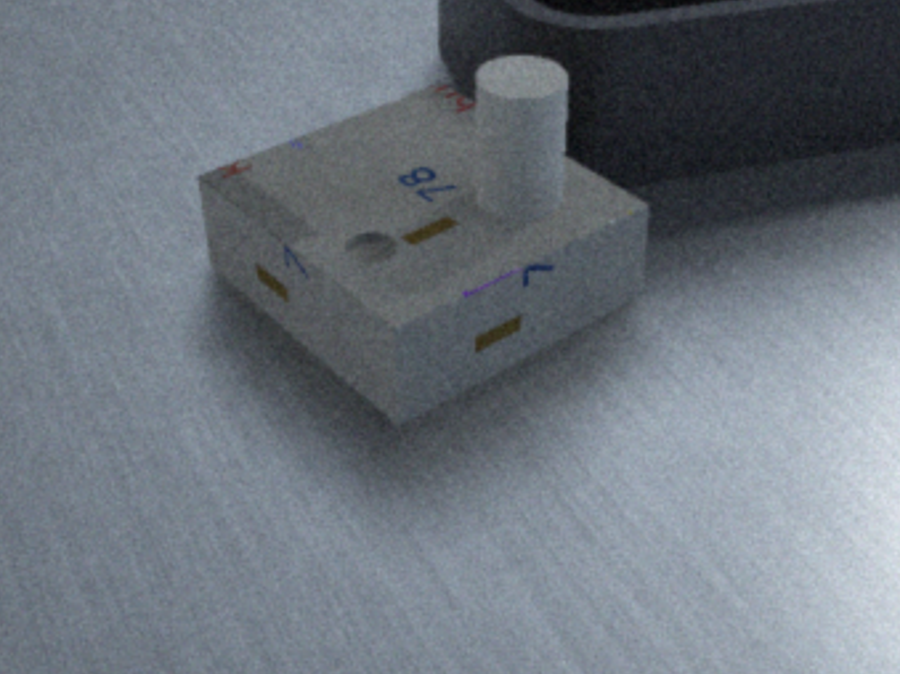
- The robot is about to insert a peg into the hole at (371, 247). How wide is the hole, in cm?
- 1.3 centimetres
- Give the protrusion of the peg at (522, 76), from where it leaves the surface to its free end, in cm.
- 3.4 centimetres
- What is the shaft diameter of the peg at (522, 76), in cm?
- 2.2 centimetres
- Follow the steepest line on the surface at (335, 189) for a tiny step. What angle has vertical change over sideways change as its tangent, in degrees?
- 0 deg
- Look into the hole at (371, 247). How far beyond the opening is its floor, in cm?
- 0.3 centimetres
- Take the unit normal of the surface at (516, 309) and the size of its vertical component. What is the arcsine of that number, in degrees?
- 0 deg
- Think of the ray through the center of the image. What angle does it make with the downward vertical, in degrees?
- 52 deg
